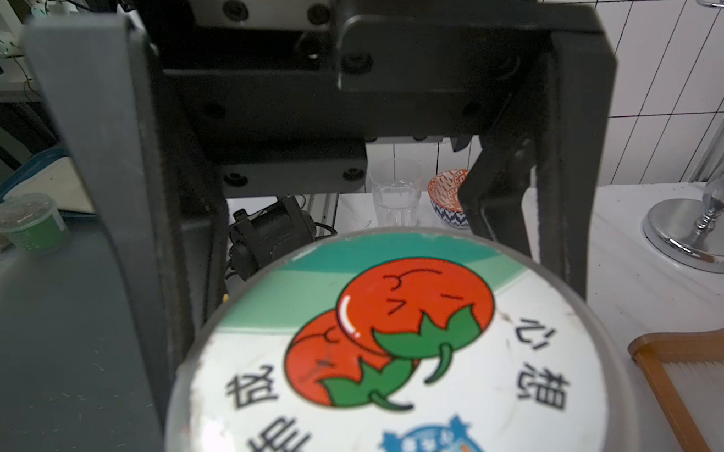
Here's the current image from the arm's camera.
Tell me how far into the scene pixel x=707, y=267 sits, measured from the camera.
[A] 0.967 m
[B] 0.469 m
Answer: [B] 0.469 m
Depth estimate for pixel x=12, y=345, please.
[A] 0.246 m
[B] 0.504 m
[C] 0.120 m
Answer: [B] 0.504 m
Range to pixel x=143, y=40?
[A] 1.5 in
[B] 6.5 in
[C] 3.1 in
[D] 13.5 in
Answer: [C] 3.1 in
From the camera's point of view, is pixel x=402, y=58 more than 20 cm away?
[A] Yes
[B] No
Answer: [B] No
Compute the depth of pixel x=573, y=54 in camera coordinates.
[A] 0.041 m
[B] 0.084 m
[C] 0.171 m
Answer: [B] 0.084 m
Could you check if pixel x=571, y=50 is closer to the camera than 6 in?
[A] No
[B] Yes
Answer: [B] Yes
